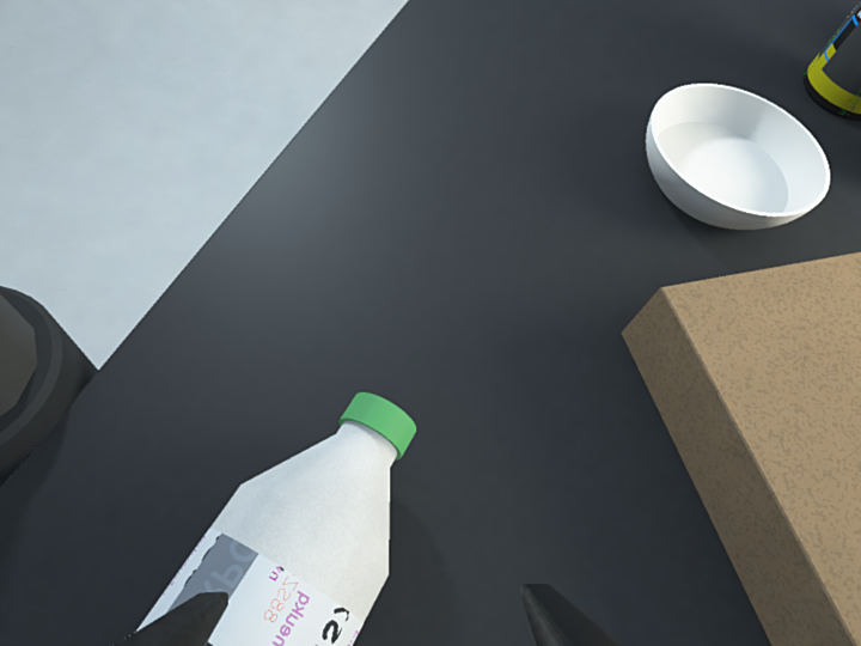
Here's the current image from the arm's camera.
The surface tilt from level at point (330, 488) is 29°.
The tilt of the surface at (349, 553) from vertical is 57°.
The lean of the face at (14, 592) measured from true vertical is 90°.
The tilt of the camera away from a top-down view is 31°.
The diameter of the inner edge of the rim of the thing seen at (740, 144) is 113 millimeters.
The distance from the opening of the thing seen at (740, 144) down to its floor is 23 millimeters.
